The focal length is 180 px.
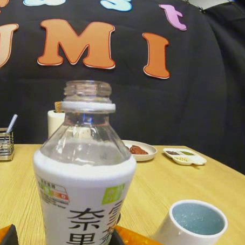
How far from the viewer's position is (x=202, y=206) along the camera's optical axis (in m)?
0.18

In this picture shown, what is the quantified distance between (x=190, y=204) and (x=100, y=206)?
0.15m

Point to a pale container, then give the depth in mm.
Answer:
(56, 120), 416 mm

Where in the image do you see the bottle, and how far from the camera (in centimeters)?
(83, 191), 7.6 centimeters

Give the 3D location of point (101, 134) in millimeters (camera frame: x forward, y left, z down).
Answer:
(94, 11, 7)

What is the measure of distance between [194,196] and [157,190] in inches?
3.79

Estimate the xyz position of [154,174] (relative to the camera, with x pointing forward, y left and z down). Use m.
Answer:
(0.467, -0.095, 0.155)

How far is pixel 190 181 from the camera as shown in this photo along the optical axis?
441 millimetres

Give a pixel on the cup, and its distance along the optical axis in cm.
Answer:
(192, 226), 17.5 cm

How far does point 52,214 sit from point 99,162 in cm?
4.5

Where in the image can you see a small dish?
(139,149)

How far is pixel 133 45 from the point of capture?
31.32 inches

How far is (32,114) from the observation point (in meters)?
0.67

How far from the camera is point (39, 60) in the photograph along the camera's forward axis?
2.155 feet

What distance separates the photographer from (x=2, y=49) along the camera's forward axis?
595 mm

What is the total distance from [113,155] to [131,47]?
2.720 ft

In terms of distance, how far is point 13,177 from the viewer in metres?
0.33

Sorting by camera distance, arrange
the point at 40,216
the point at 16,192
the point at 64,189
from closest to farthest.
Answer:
the point at 64,189 → the point at 40,216 → the point at 16,192

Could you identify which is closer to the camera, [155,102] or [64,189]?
[64,189]

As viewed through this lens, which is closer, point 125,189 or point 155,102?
point 125,189

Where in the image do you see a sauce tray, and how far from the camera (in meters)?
[185, 156], 0.625 meters

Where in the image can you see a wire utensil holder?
(1, 143)

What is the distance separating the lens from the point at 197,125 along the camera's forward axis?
0.96 m
